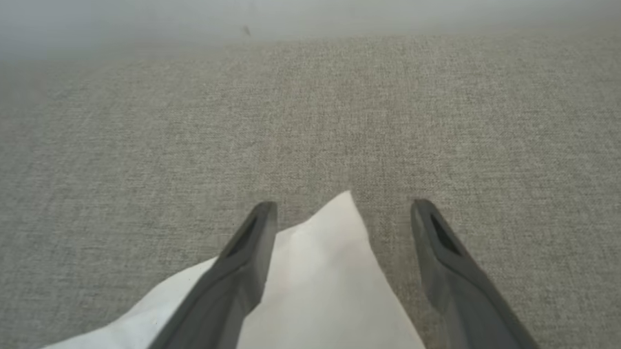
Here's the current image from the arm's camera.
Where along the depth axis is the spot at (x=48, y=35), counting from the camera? 312 mm
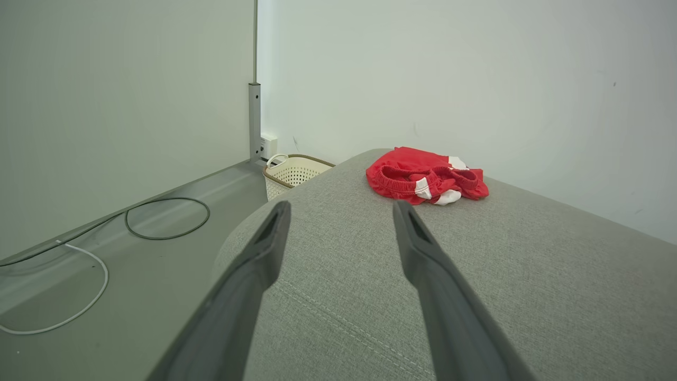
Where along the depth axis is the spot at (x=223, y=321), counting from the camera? 60 mm
